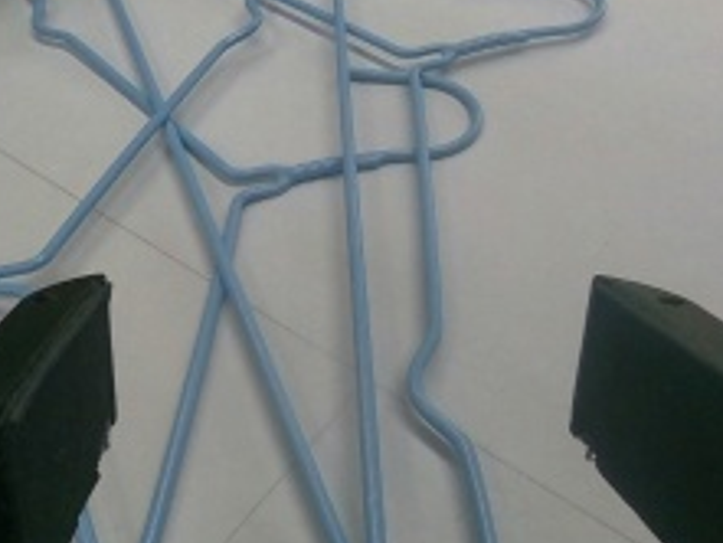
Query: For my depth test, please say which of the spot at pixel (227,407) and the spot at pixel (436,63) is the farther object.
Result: the spot at pixel (436,63)
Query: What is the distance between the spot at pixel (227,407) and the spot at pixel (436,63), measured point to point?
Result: around 171 mm
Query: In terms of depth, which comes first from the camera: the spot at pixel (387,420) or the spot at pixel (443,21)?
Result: the spot at pixel (387,420)
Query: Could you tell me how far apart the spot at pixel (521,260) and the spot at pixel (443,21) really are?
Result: around 140 mm
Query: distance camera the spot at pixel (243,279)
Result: around 225 mm
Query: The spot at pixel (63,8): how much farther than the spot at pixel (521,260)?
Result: around 99 mm
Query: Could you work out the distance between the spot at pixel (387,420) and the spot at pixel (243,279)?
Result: around 66 mm
